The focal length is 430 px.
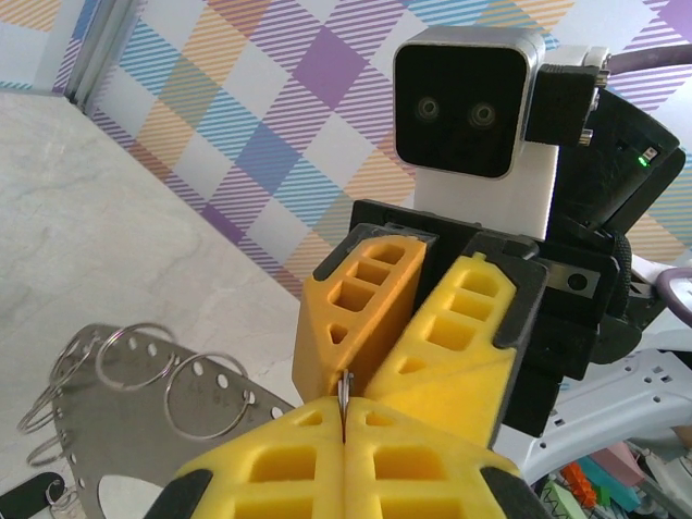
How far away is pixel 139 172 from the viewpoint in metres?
0.661

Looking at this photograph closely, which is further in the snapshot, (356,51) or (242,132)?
(242,132)

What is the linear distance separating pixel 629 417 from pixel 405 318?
35.9 centimetres

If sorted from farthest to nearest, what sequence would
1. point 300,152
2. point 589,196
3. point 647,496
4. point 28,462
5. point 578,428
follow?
point 647,496
point 300,152
point 578,428
point 28,462
point 589,196

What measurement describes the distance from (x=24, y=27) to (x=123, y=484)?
2.112 feet

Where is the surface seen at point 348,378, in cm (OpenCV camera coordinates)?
(0.1, 2.7, 9.6)

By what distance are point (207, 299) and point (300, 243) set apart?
0.238 meters

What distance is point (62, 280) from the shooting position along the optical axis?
0.421m

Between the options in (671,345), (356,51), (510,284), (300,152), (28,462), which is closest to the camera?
(510,284)

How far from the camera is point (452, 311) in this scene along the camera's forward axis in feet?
0.362

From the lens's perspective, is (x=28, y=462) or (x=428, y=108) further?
(x=28, y=462)

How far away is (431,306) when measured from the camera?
112 millimetres

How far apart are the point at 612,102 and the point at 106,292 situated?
0.461 metres

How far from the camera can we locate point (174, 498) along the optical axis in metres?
0.057

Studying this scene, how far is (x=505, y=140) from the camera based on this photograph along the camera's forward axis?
0.139 m

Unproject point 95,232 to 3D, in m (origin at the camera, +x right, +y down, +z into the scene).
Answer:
(-0.299, -0.032, 0.501)

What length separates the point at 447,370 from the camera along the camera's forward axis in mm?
94

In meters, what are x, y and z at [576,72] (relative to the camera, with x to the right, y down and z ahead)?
(0.066, -0.053, 0.122)

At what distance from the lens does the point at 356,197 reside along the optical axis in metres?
0.701

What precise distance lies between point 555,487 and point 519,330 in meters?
0.766

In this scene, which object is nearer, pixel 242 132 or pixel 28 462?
pixel 28 462

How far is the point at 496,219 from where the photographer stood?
160mm
